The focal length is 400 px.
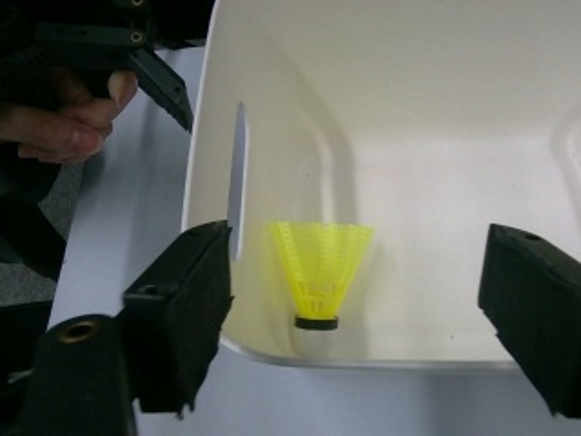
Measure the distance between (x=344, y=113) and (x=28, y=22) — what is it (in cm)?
18.1

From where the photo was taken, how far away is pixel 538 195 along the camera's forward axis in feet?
0.87

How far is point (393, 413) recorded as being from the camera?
0.748ft

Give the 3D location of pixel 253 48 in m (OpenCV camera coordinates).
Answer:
(-0.019, -0.088, 0.205)

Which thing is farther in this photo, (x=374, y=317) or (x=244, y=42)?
(x=374, y=317)

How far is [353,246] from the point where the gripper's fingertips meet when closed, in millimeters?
113

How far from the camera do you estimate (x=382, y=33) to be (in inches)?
8.75

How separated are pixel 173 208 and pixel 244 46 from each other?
14.7 cm

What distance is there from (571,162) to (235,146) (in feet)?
0.80

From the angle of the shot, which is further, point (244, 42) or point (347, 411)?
point (347, 411)

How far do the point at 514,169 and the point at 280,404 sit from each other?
0.23 meters

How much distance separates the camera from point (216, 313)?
9.1cm

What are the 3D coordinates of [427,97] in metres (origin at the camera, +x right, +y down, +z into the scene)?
(0.093, -0.082, 0.261)

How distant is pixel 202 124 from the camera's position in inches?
5.85

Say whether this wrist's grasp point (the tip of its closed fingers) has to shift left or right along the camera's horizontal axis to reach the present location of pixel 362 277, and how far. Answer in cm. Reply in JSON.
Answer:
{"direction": "right", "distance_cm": 3.1}

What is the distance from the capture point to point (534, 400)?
22.0cm

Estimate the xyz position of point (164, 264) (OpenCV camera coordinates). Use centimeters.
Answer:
(-2.5, 0.9, 8.0)

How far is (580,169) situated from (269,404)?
265 millimetres

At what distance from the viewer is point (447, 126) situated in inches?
11.05

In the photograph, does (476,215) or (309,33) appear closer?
(309,33)

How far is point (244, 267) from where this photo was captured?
0.619 feet

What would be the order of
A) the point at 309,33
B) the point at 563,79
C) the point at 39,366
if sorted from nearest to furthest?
the point at 39,366 → the point at 309,33 → the point at 563,79

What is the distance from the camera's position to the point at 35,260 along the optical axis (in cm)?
43.9

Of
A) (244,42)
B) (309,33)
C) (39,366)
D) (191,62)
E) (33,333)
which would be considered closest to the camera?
(39,366)

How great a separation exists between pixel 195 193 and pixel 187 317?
0.07 m

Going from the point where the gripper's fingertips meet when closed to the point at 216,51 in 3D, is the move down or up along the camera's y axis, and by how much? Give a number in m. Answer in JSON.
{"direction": "up", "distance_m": 0.079}

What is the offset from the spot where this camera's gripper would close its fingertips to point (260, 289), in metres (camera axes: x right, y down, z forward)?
(-0.031, 0.028, 0.093)
